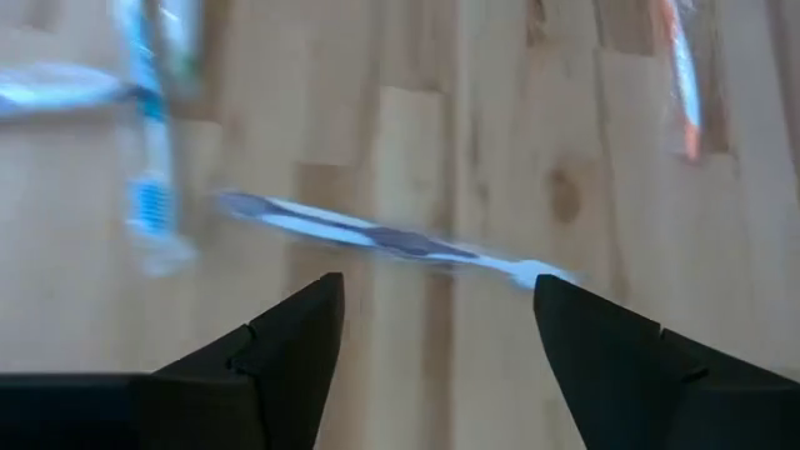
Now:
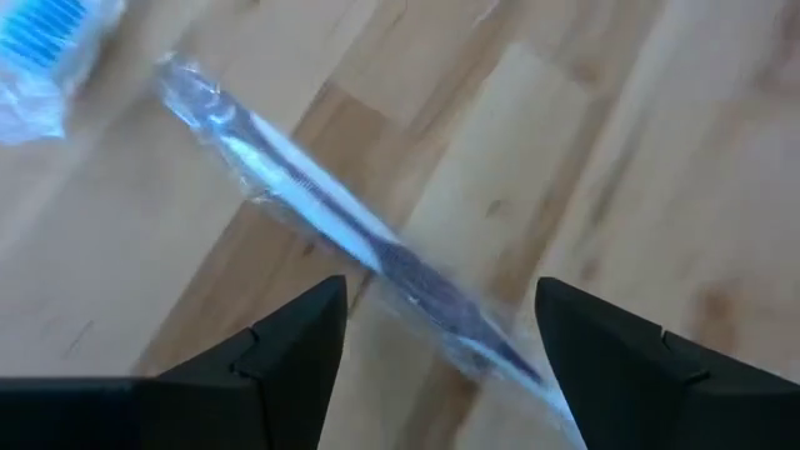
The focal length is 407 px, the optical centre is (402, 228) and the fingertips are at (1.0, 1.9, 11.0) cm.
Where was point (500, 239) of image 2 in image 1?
[428, 198]
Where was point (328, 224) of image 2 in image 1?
[337, 234]
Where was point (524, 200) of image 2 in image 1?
[431, 172]
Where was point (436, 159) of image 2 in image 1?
[373, 174]
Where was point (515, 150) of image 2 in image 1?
[414, 148]
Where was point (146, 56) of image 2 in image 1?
[197, 193]
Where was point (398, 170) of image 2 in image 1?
[357, 189]
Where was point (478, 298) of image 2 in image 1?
[430, 232]
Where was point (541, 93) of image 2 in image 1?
[413, 108]
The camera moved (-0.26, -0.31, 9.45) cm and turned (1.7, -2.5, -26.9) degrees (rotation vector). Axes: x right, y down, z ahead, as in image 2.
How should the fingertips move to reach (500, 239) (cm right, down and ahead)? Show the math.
Match in image 1: (428, 198)
Lens distortion: small
Corrected for the turn = (428, 198) rotated by (-1.7, 2.5, 26.9) degrees = (453, 229)
Parallax in x = 453 − 500 = -47 px
Pixels from centre = 453 − 402 = 51 px
Depth = (focal length × move right − pixels from centre × move ahead) ÷ parallax = (407 × (-0.26) − 51 × 9.45) ÷ (-47) = (-105.82 − 481.95) ÷ (-47) = -587.77 ÷ (-47) = 12.5 cm
Right of the camera = (x − centre x) × depth ÷ focal length = (500 − 402) × 12.5 ÷ 407 = 3.0 cm
Down from the camera = (y − centre y) × depth ÷ focal length = (239 − 228) × 12.5 ÷ 407 = 0.3 cm
Offset = (right, down, depth) − fingertips = (3.0, 0.3, 12.5) − (1.0, 1.9, 11.0) = (2.0, -1.6, 1.5) cm
Would the fingertips close on that exact spot? no
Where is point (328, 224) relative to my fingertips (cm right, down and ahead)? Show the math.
Match in image 1: (337, 234)
Lens distortion: small
Corrected for the turn = (337, 234) rotated by (-1.7, 2.5, 26.9) degrees = (356, 220)
Parallax in x = 356 − 328 = 28 px
Pixels from centre = 356 − 402 = -46 px
Depth = (focal length × move right − pixels from centre × move ahead) ÷ parallax = (407 × (-0.26) − (-46) × 9.45) ÷ 28 = (-105.82 − (-434.7)) ÷ 28 = 328.88 ÷ 28 = 11.7 cm
Right of the camera = (x − centre x) × depth ÷ focal length = (328 − 402) × 11.7 ÷ 407 = -2.1 cm
Down from the camera = (y − centre y) × depth ÷ focal length = (224 − 228) × 11.7 ÷ 407 = -0.1 cm
Offset = (right, down, depth) − fingertips = (-2.1, -0.1, 11.7) − (1.0, 1.9, 11.0) = (-3.1, -2.0, 0.7) cm
Would the fingertips close on that exact spot? maybe
